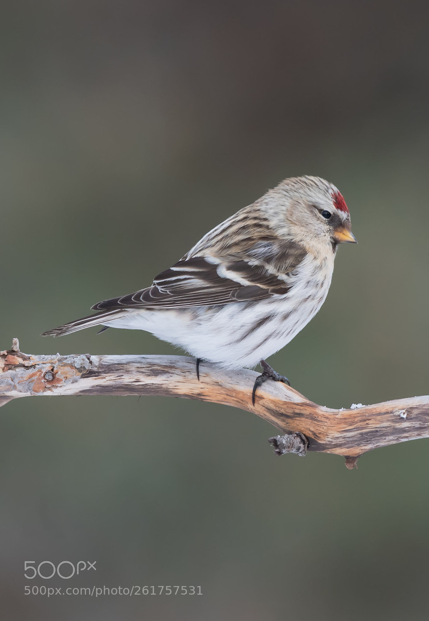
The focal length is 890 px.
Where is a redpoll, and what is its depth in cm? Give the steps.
Location: (242, 281)
Opposite edges: (43, 335), (349, 216)
Span in pixels = sqrt((349 - 43)^2 + (335 - 216)^2) = 328 px
Actual span: about 11.8 cm
Distance = focal length * actual span / span in pixels = 890 * 11.8 / 328 = 32.0 cm
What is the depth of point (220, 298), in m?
0.31
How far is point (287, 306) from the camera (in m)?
0.32
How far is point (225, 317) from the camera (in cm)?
31.5
